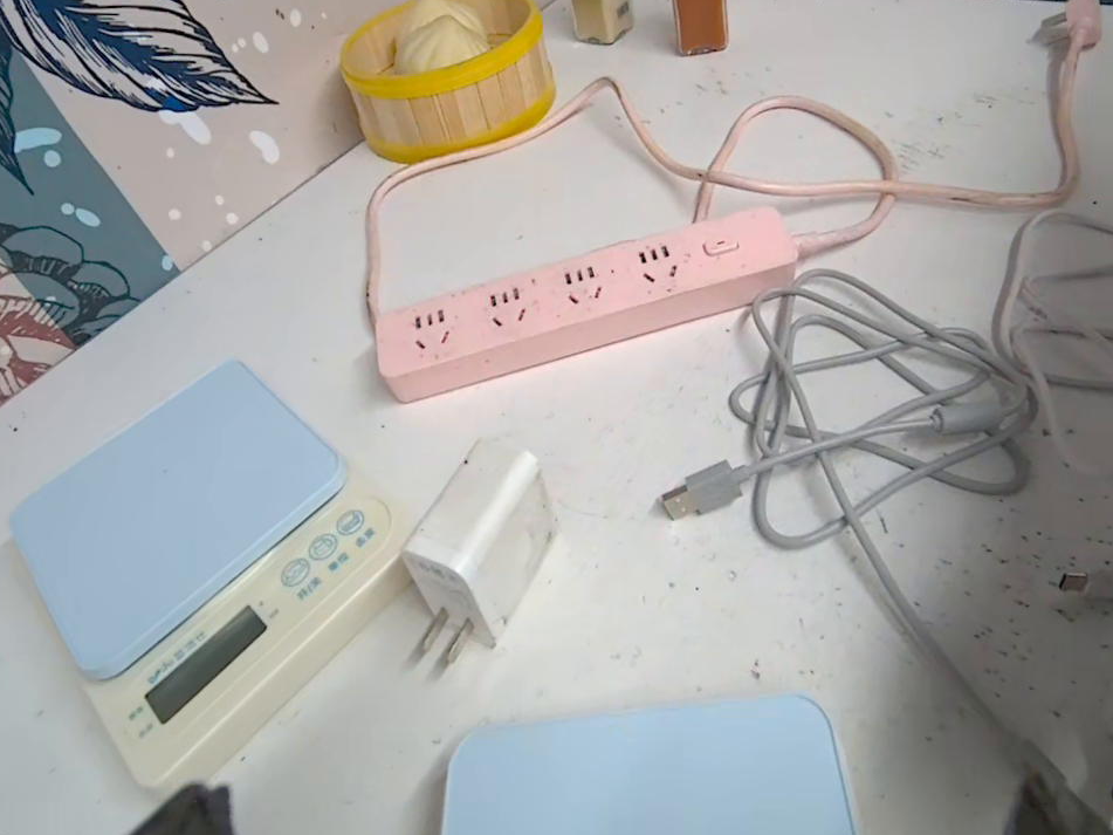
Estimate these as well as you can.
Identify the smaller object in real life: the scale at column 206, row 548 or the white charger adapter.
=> The white charger adapter.
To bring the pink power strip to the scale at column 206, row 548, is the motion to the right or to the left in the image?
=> Left.
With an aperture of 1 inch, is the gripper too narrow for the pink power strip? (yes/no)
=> Yes.
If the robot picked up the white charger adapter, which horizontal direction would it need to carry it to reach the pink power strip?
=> Right.
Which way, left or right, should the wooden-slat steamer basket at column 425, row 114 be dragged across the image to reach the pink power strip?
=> Right.
